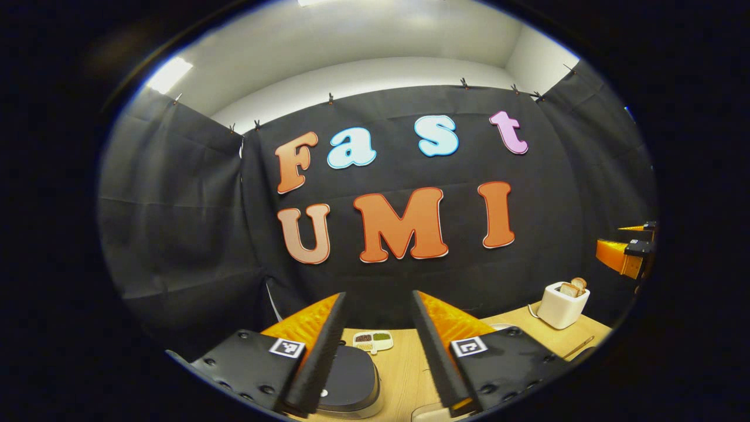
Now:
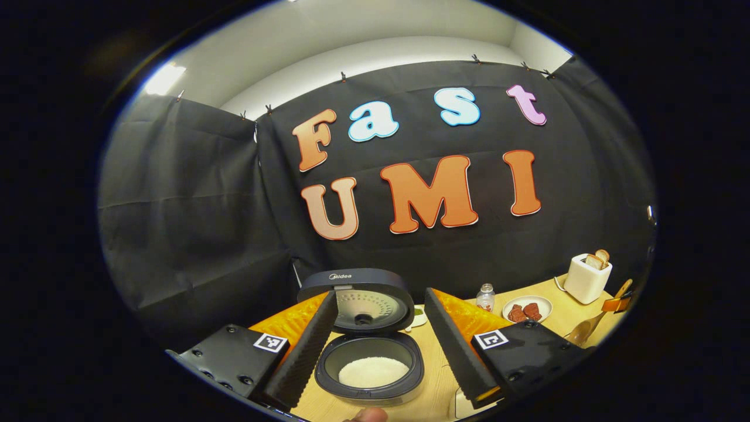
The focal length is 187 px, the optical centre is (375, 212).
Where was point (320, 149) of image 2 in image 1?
[299, 173]
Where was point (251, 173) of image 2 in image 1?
[232, 188]
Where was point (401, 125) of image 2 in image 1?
[378, 154]
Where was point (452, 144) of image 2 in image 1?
[426, 175]
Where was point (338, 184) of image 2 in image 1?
[313, 209]
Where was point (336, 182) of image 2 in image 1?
[311, 208]
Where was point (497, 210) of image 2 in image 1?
[468, 242]
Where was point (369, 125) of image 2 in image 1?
[347, 152]
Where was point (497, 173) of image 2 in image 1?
[471, 206]
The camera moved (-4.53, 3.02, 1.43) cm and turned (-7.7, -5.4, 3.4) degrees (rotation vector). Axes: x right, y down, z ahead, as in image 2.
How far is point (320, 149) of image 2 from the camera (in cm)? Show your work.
In image 1: (299, 173)
Lens distortion: too large to triangulate
Estimated depth ~ 85.7 cm
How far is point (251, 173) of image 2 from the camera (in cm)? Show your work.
In image 1: (232, 188)
Lens distortion: too large to triangulate
Estimated depth ~ 87.6 cm
